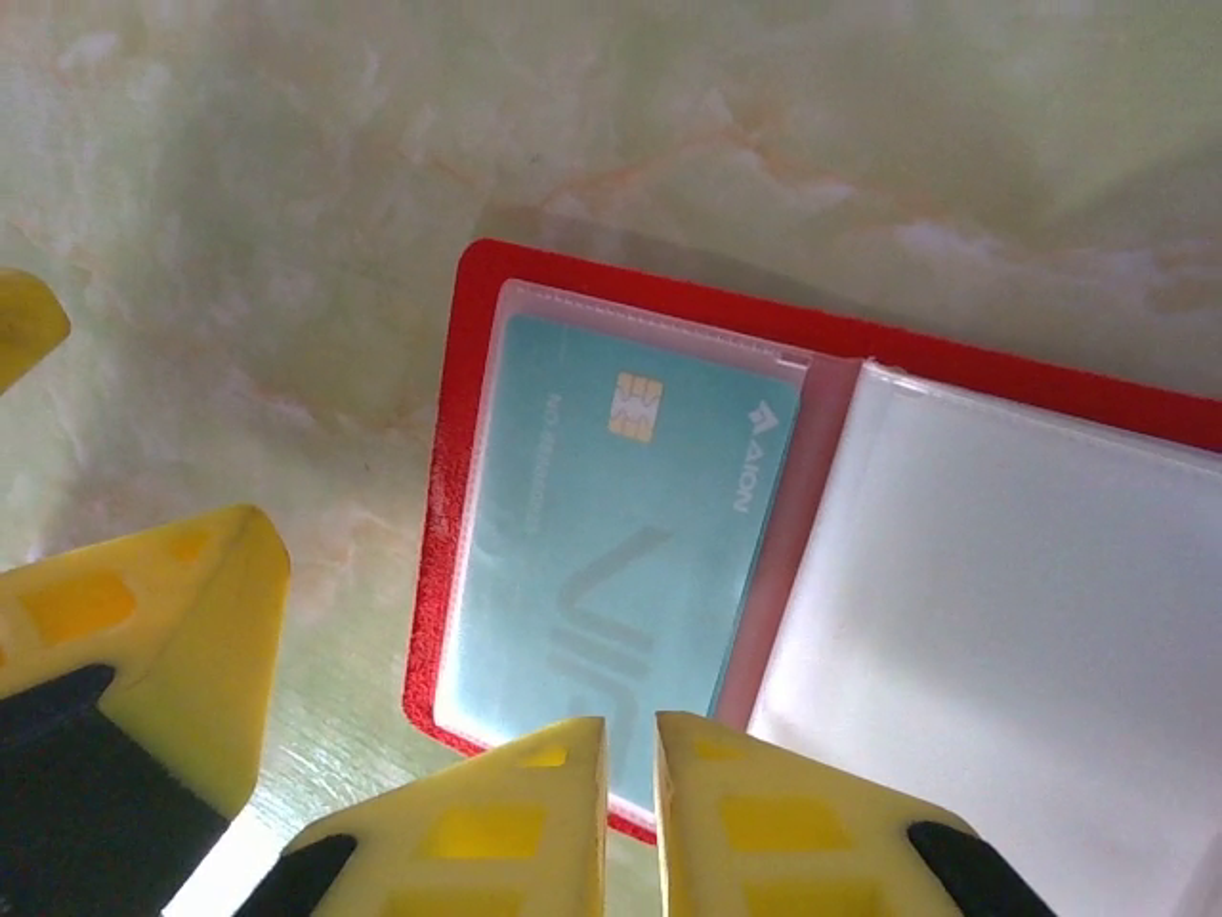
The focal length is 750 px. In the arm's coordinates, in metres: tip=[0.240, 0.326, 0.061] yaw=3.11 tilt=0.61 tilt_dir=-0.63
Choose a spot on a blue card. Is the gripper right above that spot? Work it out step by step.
Blue card: at (634, 457)
Spot straight below the gripper: (745, 647)
Gap right in the image ≈ -0.018 m
Gap up in the image ≈ 0.033 m
Image right, in the arm's axes = (cos(yaw), sin(yaw)) = (cos(3.11), sin(3.11)) = (-1.000, 0.032)
Image up, in the arm's axes = (-sin(yaw), cos(yaw)) = (-0.032, -1.000)
Move = gap right × image right + gap up × image up = -0.018 × (-1.000, 0.032) + 0.033 × (-0.032, -1.000) = (0.017, -0.034) m
Goal = tip + move = (0.240, 0.326) + (0.017, -0.034) = (0.257, 0.292) m
Length of the move = √(0.017² + (-0.034)²) = 0.038 m
Lined up (within 0.02 m)? 0.038 ≥ 0.02, so no
